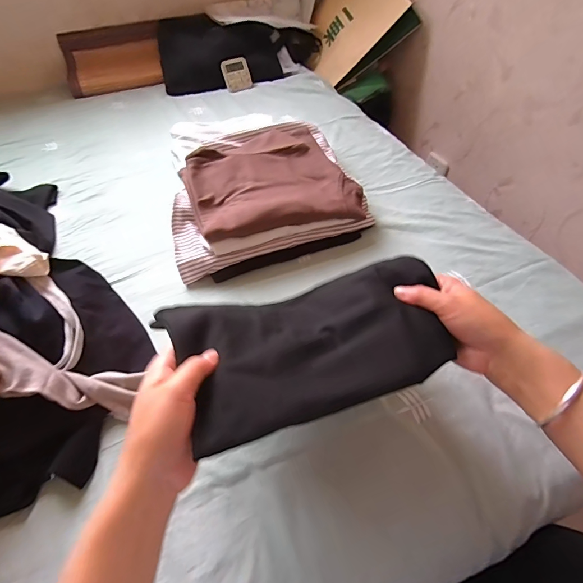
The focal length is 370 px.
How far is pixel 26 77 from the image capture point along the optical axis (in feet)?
3.582

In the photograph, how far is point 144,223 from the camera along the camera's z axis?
27.74 inches

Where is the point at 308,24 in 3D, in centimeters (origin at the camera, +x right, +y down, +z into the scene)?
(5.0, -84.8, 120.4)

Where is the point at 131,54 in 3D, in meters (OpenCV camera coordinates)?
(-0.499, -0.733, 1.138)

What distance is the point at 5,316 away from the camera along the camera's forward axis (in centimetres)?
43.9

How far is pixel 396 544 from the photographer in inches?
16.59

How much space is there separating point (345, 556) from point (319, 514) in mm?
48

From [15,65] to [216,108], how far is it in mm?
667

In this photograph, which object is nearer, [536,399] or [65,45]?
[536,399]

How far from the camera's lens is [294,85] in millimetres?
1084

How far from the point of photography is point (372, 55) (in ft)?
3.725

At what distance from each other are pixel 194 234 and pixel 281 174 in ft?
0.666

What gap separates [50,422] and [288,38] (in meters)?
1.256

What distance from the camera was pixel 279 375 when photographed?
31.1 centimetres

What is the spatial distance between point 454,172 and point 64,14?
1272 mm

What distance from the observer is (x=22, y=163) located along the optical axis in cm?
83.2

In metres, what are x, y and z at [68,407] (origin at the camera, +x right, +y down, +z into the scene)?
(-0.266, 0.138, 0.423)

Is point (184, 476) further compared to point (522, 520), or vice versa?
point (522, 520)

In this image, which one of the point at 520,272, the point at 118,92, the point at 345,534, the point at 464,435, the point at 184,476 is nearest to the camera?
the point at 184,476

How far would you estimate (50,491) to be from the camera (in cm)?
40.2

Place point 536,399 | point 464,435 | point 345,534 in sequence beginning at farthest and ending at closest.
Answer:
point 464,435
point 345,534
point 536,399

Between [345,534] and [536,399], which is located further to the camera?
[345,534]

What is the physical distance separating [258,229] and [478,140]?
2.490 feet
